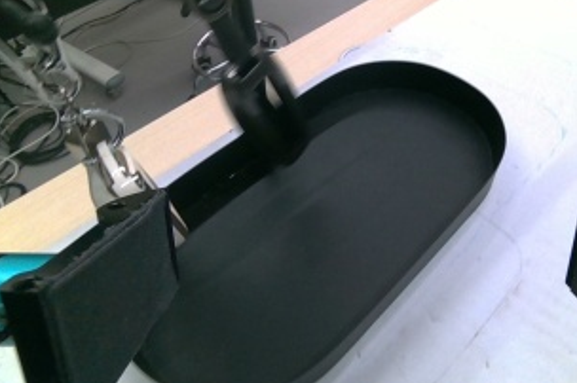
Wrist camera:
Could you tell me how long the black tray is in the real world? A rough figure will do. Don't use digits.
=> thirty centimetres
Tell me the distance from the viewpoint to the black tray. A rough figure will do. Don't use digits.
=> twenty-eight centimetres
